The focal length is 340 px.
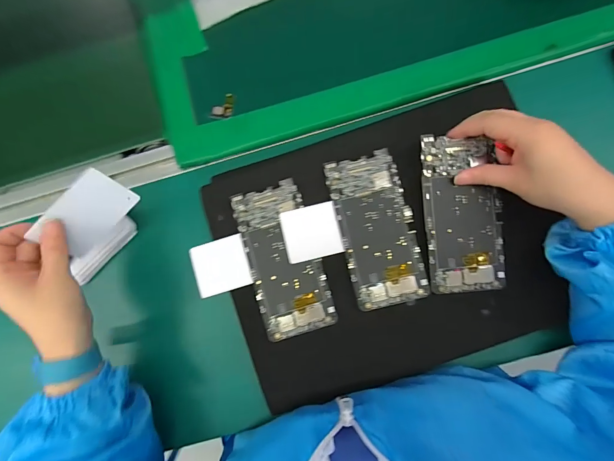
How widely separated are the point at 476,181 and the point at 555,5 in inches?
9.90

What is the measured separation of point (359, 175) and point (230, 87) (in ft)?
0.66

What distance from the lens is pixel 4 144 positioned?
15.90 inches

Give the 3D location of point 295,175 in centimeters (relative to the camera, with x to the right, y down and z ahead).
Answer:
(-1.2, -5.8, 35.9)

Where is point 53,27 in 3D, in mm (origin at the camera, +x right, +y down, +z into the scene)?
(-396, -317, 525)

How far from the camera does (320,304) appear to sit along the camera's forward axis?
0.34 m

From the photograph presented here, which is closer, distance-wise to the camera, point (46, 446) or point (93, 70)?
point (46, 446)

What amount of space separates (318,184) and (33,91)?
1.366 feet

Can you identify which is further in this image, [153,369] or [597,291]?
[153,369]

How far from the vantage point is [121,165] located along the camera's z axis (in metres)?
0.41

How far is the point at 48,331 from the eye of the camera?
0.916ft

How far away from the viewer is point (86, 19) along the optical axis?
21.13 inches

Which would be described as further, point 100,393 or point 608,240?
point 100,393

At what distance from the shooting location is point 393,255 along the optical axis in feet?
1.12

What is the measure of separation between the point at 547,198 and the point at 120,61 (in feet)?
2.16

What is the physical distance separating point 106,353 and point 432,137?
44.2 centimetres

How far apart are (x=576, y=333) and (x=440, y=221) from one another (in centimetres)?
16.0

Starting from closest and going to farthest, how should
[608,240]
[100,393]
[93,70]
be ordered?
[608,240]
[100,393]
[93,70]

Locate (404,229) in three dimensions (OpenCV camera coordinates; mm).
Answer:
(99, -1, 344)

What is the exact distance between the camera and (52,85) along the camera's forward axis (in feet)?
1.58

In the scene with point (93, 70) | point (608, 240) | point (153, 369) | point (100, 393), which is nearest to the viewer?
point (608, 240)

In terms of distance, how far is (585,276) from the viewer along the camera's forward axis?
270mm

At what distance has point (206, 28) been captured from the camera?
1.341ft
